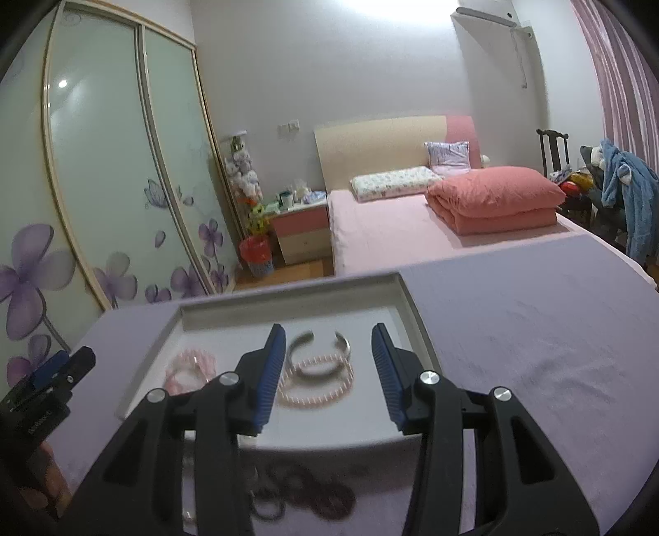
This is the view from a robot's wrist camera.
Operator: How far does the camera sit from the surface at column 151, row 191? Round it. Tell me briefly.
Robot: It's roughly 1.1 meters from the lens.
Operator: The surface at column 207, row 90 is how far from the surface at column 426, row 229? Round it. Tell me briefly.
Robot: About 2.1 meters, straight-line.
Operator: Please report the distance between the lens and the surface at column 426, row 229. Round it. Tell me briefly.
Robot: It's about 1.2 meters away.
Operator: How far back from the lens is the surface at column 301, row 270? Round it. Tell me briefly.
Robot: 2.0 meters, roughly.
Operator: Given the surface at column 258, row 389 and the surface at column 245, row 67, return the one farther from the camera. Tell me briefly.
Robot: That would be the surface at column 245, row 67.
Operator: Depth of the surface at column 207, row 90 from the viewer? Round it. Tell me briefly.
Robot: It's 1.6 meters away.
